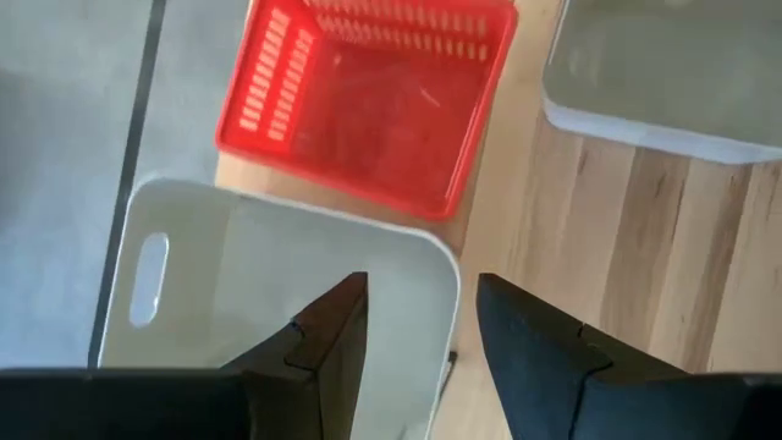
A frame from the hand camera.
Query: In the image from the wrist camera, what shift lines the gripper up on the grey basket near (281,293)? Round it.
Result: Go 0.09m left and 0.09m down.
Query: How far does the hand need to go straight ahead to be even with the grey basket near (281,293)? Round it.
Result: The grey basket near (281,293) is 0.16m ahead.
